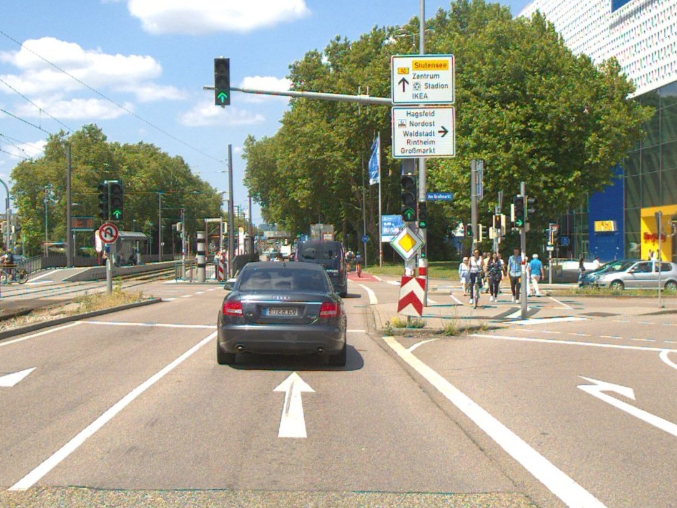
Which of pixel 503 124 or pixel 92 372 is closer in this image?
pixel 92 372

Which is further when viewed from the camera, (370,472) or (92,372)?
(92,372)

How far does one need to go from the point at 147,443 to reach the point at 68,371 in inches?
208

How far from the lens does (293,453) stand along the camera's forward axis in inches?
305

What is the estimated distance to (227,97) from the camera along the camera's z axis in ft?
82.3

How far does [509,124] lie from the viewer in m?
63.9

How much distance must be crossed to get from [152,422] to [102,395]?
199cm

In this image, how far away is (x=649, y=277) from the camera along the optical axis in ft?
146

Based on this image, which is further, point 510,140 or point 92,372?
point 510,140

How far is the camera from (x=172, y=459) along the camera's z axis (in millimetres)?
7511

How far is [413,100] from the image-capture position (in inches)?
983

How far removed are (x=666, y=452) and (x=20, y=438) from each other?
204 inches

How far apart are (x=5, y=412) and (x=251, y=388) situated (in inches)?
114

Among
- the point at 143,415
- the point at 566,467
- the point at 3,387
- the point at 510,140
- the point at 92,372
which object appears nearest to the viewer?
the point at 566,467

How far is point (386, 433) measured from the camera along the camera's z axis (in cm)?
873

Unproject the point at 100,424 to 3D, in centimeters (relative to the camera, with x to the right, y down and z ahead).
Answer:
(-211, 145, 892)

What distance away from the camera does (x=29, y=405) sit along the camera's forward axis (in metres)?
10.0

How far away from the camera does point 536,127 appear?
6447 cm

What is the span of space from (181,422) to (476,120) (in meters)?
58.2

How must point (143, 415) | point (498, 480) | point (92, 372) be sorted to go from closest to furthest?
1. point (498, 480)
2. point (143, 415)
3. point (92, 372)

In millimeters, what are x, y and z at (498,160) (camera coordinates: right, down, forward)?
(10141, -5657, 64237)

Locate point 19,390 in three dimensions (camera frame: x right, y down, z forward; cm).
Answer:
(-350, 143, 1101)

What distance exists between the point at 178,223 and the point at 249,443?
1832 inches
